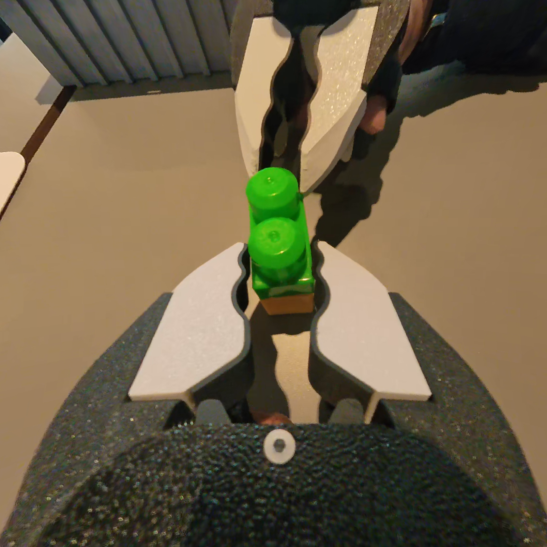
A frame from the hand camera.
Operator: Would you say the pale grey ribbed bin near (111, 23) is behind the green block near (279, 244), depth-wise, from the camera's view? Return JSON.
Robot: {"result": true}
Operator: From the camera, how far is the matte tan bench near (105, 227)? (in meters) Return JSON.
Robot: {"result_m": 0.235}
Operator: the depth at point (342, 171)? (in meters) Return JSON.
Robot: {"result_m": 0.223}
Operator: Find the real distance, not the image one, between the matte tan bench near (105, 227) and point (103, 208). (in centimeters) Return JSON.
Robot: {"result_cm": 2.2}
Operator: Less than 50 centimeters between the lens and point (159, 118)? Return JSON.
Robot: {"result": true}
